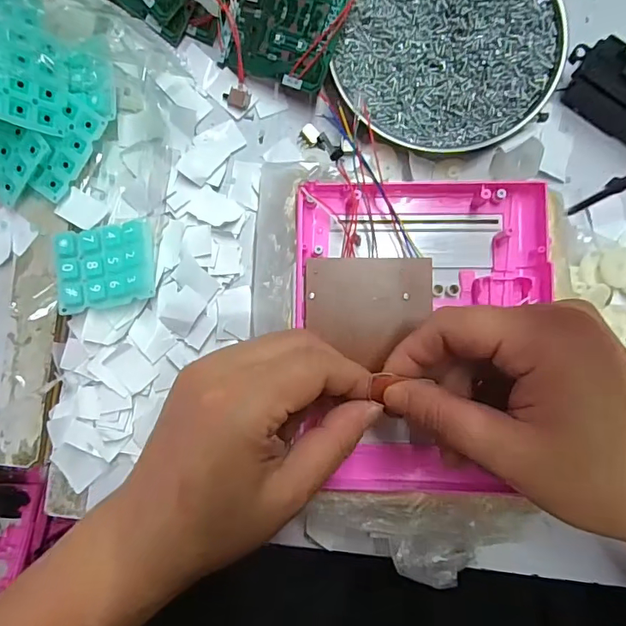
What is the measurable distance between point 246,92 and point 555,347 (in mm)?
237

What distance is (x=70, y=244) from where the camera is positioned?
0.273 m

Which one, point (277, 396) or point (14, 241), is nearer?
point (277, 396)

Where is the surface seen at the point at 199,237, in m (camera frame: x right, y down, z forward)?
(-0.070, -0.046, 0.290)

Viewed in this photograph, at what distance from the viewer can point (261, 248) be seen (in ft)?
0.897

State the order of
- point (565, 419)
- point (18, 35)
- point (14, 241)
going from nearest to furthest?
point (565, 419)
point (18, 35)
point (14, 241)

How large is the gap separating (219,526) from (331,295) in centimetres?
13.0

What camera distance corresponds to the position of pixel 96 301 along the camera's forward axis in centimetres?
27.6

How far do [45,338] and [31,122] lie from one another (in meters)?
0.126

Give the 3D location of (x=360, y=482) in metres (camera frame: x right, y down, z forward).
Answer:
(0.025, 0.091, 0.261)

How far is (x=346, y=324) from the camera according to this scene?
0.857 ft

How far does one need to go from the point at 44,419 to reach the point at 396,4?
1.089ft

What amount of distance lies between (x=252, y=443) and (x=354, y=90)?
0.727 ft

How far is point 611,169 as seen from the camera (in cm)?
30.4

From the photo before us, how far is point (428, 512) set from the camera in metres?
0.254

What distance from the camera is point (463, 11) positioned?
0.962ft

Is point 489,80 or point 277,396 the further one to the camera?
point 489,80

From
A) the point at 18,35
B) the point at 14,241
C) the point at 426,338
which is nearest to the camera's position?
the point at 426,338

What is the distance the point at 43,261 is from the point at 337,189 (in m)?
0.186

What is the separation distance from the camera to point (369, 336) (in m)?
0.261

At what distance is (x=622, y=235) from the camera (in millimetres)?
299

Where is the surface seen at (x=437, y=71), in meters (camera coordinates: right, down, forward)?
(0.076, -0.149, 0.299)

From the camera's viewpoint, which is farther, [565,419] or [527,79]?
[527,79]
